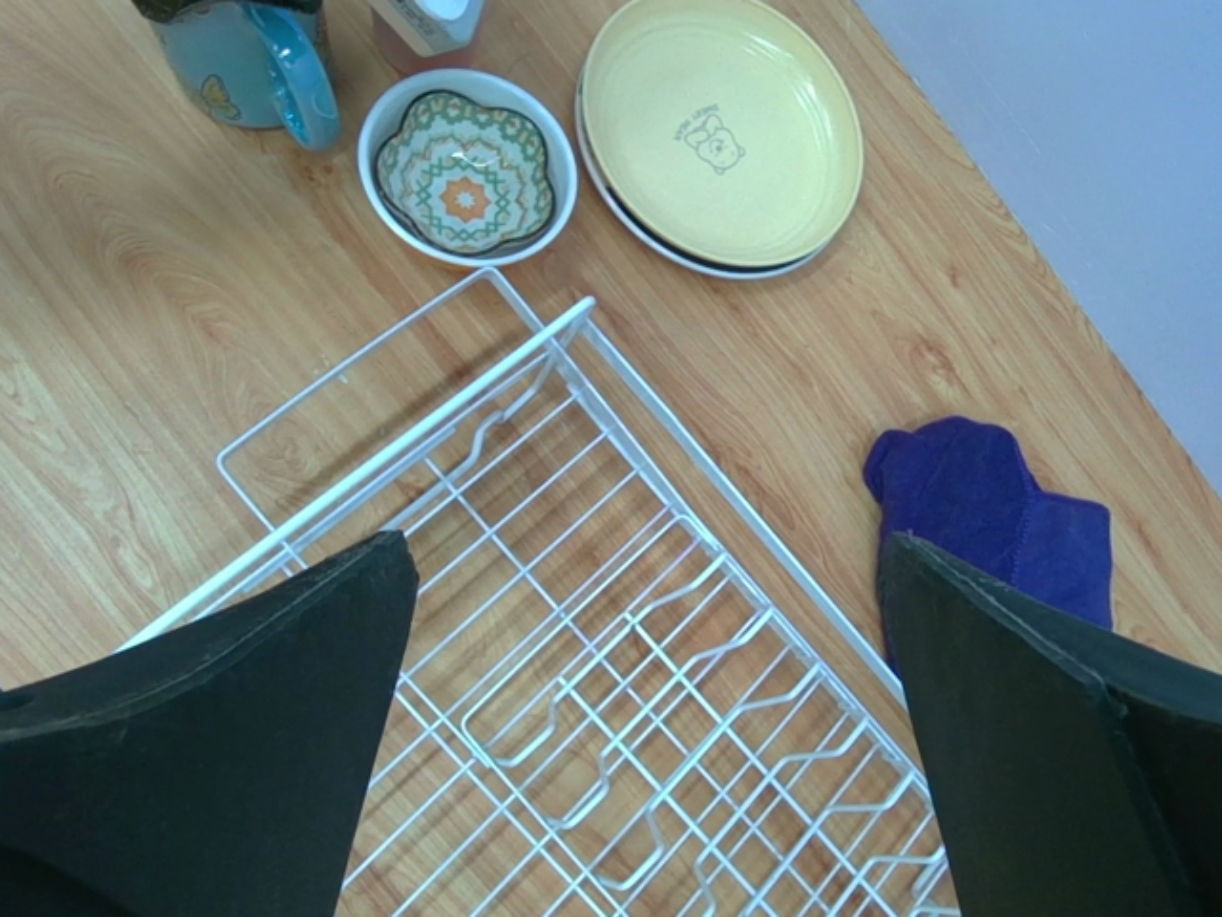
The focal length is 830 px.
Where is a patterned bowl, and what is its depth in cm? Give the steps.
Location: (461, 163)
Edges: (380, 149), (554, 203)
Size in the image = √((554 − 380)² + (203 − 149)²) = 182 px
Real size ≈ 9.8 cm
Depth = focal length × real size / size in the image = 830 × 9.8 / 182 = 44.7 cm
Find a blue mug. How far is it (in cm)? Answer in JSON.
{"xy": [247, 48], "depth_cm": 39.3}
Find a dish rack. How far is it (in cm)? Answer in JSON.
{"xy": [636, 765], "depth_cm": 46.3}
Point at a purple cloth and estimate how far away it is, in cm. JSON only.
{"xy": [953, 486], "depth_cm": 54.3}
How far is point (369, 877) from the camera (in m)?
0.413
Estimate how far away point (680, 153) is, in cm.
54.5
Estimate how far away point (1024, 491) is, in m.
0.571
